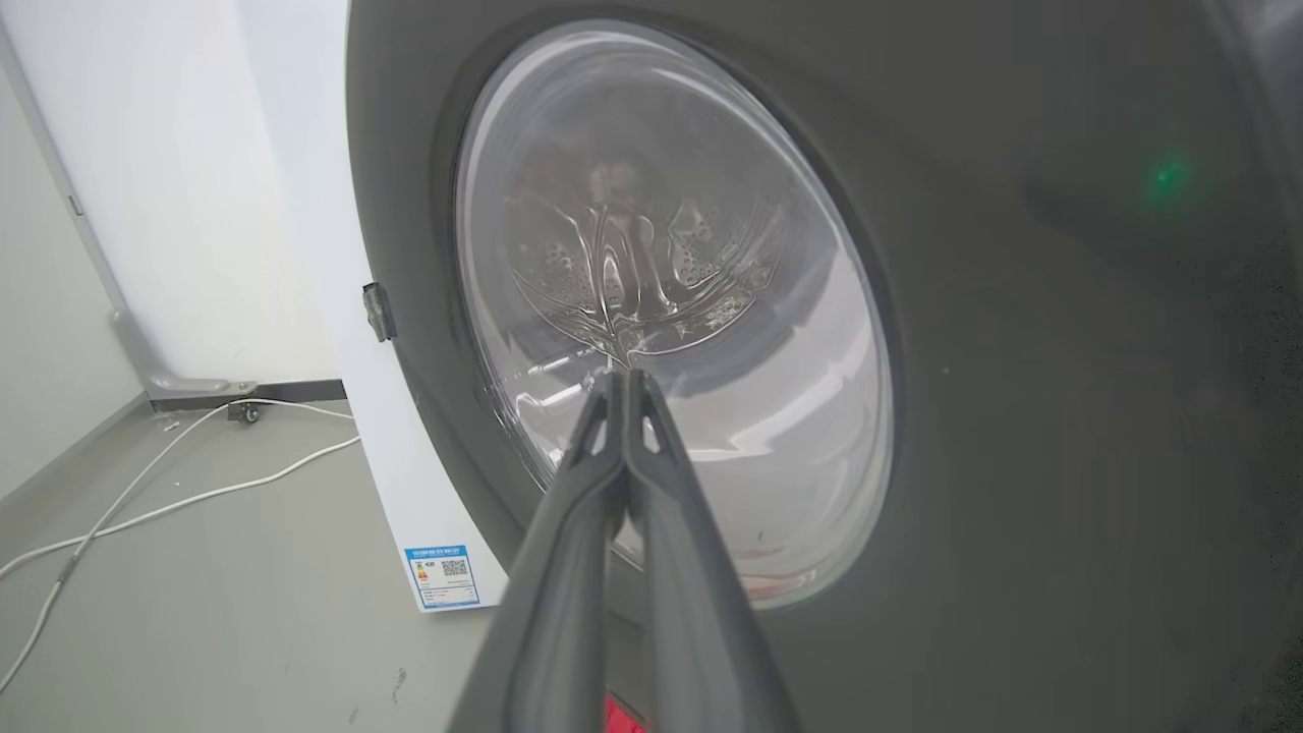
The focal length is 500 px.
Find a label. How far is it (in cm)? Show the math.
Location: (441, 563)
Edges: (416, 583), (470, 569)
Span in the image = √((470 - 416)² + (583 - 569)²) = 56 px
Physical span ≈ 6.9 cm
Distance from the camera = focal length × physical span / span in the image = 500 × 6.9 / 56 = 61.6 cm
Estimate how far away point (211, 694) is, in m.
0.56
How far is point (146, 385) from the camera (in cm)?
101.5
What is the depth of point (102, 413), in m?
0.92
